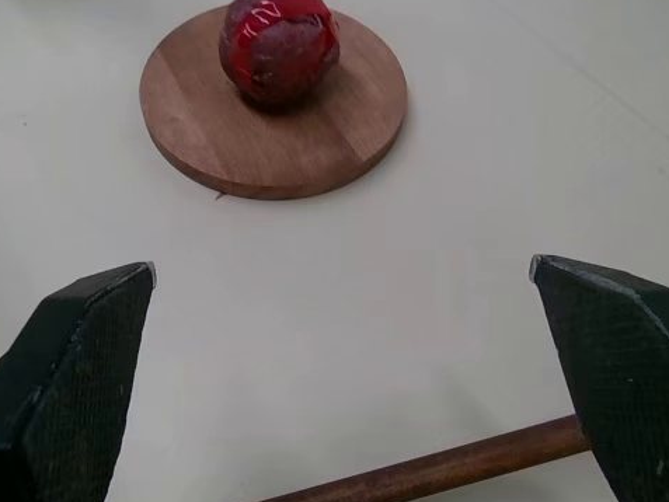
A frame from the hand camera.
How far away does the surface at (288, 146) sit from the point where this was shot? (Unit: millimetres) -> 272 mm
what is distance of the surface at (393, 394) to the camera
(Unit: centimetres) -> 22.3 cm
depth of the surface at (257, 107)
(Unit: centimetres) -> 28.2 cm
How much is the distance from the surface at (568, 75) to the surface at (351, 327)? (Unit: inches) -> 8.3 in
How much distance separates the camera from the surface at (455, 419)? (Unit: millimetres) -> 217 mm
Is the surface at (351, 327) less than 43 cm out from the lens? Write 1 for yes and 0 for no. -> 1
